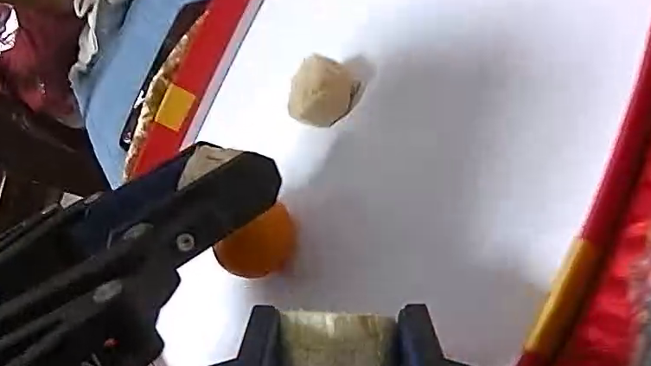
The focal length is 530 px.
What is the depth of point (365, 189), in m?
0.187
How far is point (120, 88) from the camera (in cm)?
51.2
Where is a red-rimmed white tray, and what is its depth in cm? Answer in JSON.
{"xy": [514, 46], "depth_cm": 15.6}
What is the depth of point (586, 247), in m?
0.099
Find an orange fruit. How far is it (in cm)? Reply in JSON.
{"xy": [260, 248], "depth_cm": 19.0}
